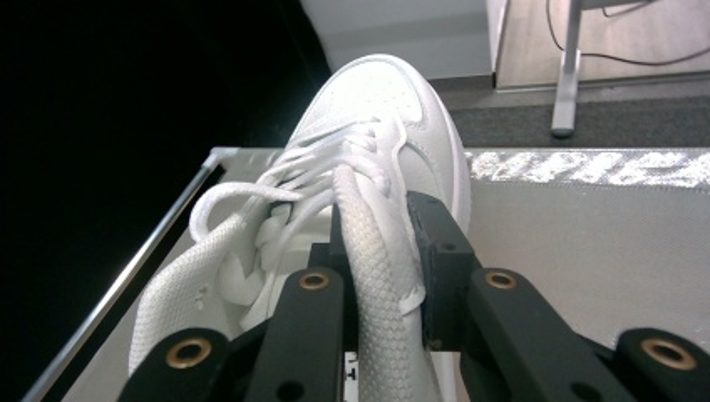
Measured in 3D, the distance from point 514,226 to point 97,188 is 102 cm.
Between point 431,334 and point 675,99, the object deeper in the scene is point 675,99.
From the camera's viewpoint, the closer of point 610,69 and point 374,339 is point 374,339.
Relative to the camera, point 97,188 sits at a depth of 91 cm.
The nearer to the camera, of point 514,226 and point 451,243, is point 451,243.
